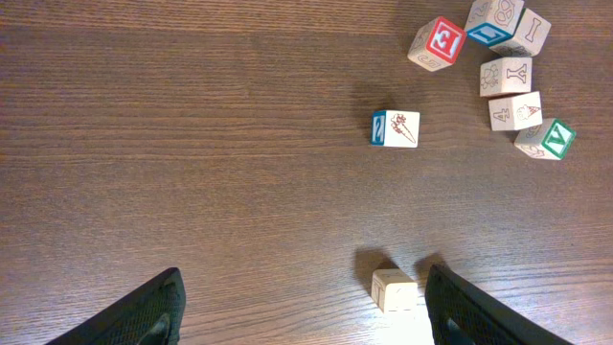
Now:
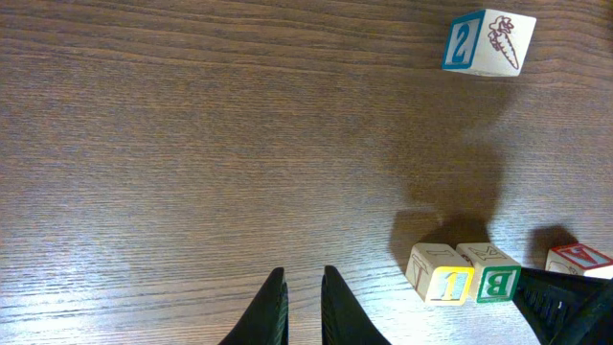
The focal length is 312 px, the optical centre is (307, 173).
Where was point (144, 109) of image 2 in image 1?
[173, 190]
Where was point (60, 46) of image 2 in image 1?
[121, 155]
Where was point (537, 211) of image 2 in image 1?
[463, 236]
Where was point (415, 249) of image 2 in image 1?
[374, 274]
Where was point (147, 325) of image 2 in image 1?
out of view
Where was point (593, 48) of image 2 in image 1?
[471, 121]
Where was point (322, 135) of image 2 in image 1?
[295, 196]
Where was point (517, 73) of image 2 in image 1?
[415, 145]
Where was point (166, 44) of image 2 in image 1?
[187, 147]
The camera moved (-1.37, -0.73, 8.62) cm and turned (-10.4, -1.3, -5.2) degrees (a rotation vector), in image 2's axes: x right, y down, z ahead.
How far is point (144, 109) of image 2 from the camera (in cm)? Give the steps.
In image 1: (173, 190)
Lens distortion: small
Without the rotation = (173, 190) rotated by (10.4, 1.3, 5.2) degrees = (182, 121)
Parallax in x = 182 - 144 = 38 px
Pixels from centre = 182 - 307 = -125 px
Depth = (focal length × move right - pixels from centre × move ahead) / parallax = (312 × (-1.37) - (-125) × 8.62) / 38 = (-427.44 - (-1077.5)) / 38 = 650.06 / 38 = 17.1 cm
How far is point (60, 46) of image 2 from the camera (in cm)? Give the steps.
In image 1: (121, 155)
Lens distortion: small
Without the rotation = (121, 155) rotated by (10.4, 1.3, 5.2) degrees = (130, 81)
Parallax in x = 130 - 60 = 70 px
Pixels from centre = 130 - 307 = -177 px
Depth = (focal length × move right - pixels from centre × move ahead) / parallax = (312 × (-1.37) - (-177) × 8.62) / 70 = (-427.44 - (-1525.74)) / 70 = 1098.3 / 70 = 15.7 cm
